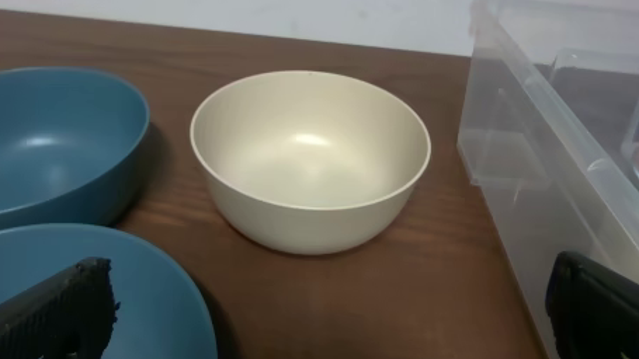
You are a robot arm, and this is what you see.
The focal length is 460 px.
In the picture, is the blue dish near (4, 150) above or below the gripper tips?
above

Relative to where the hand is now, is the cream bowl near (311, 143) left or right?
left

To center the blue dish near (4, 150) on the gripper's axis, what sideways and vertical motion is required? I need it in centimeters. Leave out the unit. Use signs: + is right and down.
-25.1, 10.9

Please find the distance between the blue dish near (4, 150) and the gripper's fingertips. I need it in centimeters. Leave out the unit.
36.3

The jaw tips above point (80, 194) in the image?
no

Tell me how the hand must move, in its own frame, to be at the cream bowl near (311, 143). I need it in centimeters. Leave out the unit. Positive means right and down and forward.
-1.0, 12.4, 27.8

